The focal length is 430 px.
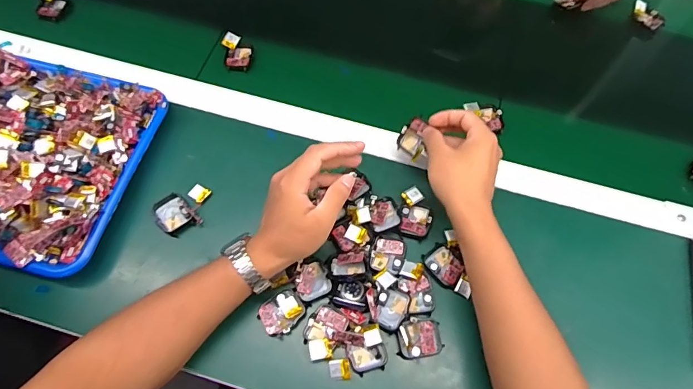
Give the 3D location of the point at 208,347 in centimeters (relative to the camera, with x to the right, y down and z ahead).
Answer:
(-13.9, 15.6, 43.7)

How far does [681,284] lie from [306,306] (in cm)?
41.4

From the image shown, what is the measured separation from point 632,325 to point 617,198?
6.04 inches

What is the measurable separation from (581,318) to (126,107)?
1.951ft

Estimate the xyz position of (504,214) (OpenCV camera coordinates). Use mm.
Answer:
(195, 24, 528)

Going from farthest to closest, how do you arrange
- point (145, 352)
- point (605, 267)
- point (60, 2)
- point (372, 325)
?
1. point (60, 2)
2. point (605, 267)
3. point (372, 325)
4. point (145, 352)

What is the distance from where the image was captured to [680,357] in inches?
17.66

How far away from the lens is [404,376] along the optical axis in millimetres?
432

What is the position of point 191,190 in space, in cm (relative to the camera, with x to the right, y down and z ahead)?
(-18.0, -0.4, 50.4)

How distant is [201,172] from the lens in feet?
1.716

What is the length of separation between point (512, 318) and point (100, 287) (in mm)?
424

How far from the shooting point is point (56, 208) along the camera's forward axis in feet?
1.553

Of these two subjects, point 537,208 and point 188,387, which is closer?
point 537,208

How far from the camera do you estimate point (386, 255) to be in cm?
47.7

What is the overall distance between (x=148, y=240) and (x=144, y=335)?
0.128 m

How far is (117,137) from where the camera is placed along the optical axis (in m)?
0.508

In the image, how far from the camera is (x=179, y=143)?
1.712ft

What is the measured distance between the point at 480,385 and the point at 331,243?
211 millimetres

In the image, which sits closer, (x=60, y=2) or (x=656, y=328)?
(x=656, y=328)

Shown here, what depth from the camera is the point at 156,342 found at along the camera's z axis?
1.287 feet

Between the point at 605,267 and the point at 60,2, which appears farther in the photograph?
the point at 60,2

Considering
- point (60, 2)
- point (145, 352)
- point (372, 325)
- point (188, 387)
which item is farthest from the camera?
point (188, 387)

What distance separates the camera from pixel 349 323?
44.5 cm
